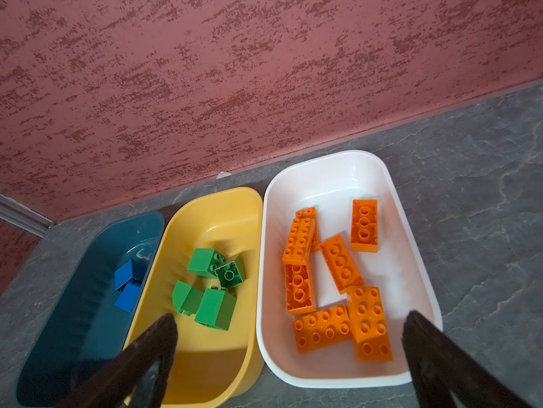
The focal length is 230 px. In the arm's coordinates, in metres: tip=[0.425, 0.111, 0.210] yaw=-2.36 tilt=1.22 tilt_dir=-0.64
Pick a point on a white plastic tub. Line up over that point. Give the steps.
White plastic tub: pixel (336, 180)
Spot straight below the gripper: (355, 378)
Offset right in the picture ≈ 0.020 m, after correcting for the viewing angle (in raw pixels, the point is left of the landing spot)
Offset up in the picture ≈ 0.223 m
Picture right, in the arm's axes = (cos(yaw), sin(yaw)) = (cos(-2.36), sin(-2.36)) = (-0.710, -0.704)
Picture up, in the arm's axes = (-sin(yaw), cos(yaw)) = (0.704, -0.710)
Move = offset right × picture right + offset up × picture up = 0.020 × (-0.710, -0.704) + 0.223 × (0.704, -0.710) = (0.143, -0.172) m
Target = tip + move = (0.425, 0.111) + (0.143, -0.172) = (0.568, -0.061) m
Length of the move = √(0.143² + (-0.172)²) = 0.224 m
Lined up before the move (within 0.02 m)? 0.224 ≥ 0.02, so no
